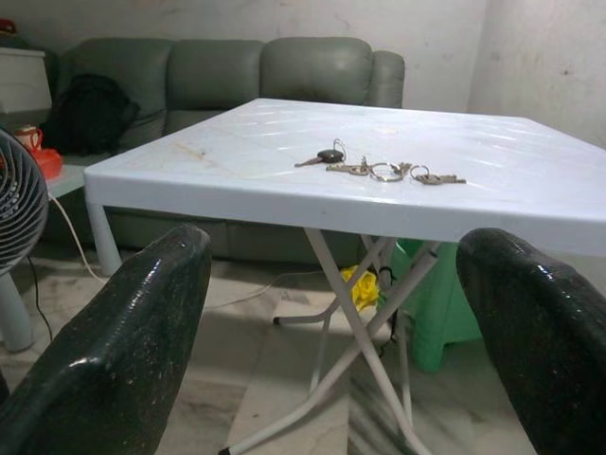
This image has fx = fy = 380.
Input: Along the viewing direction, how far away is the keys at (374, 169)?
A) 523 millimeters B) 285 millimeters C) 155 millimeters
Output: A) 523 millimeters
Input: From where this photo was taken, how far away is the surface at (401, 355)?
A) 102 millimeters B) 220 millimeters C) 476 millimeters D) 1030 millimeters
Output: D) 1030 millimeters
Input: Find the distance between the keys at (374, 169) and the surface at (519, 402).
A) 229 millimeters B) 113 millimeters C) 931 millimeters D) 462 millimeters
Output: D) 462 millimeters
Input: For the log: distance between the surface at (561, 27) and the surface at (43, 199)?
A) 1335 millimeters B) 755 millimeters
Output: A) 1335 millimeters
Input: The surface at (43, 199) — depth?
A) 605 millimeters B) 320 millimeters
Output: A) 605 millimeters
